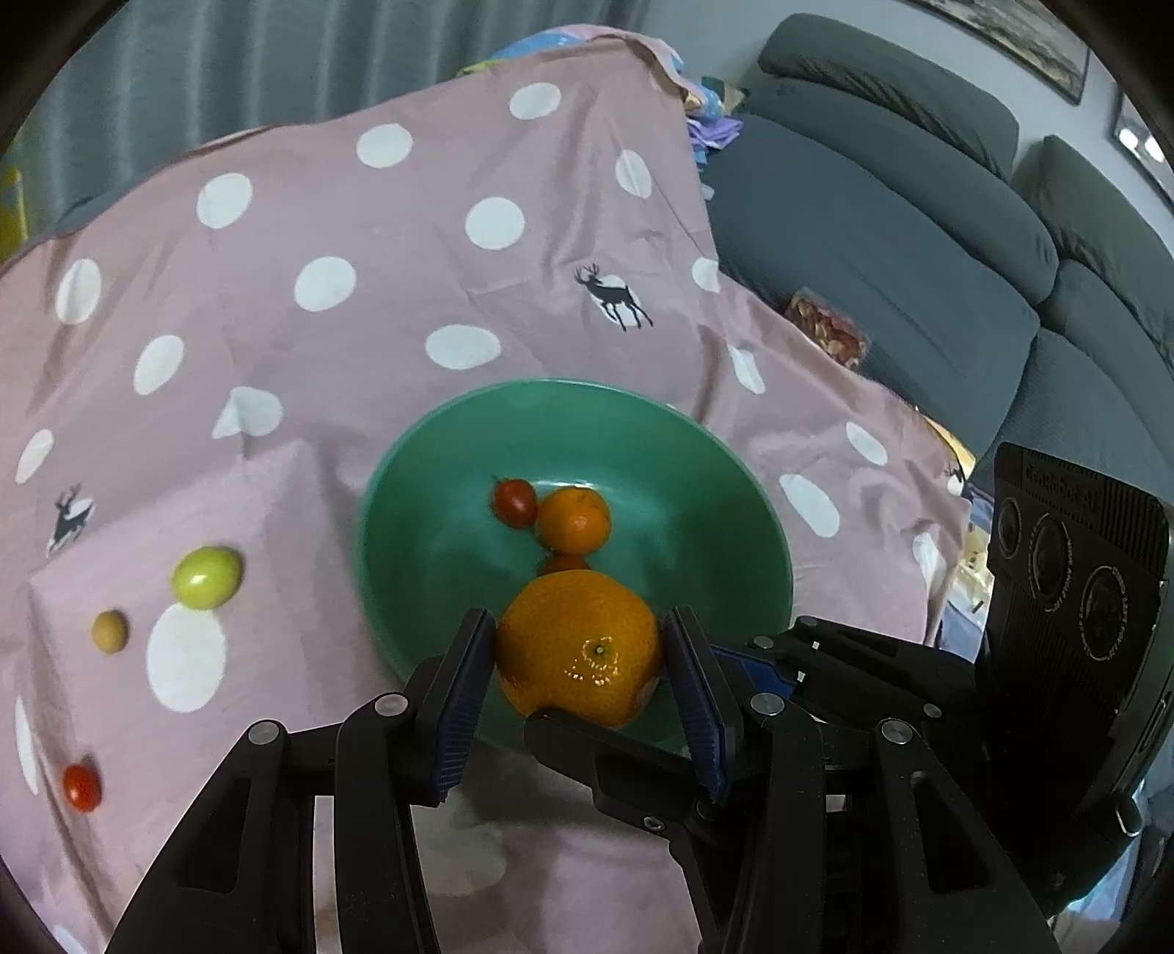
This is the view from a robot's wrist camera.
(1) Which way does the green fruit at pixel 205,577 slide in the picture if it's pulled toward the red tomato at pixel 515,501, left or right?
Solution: Right
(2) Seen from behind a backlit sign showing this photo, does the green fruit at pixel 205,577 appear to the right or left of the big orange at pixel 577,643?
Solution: Right
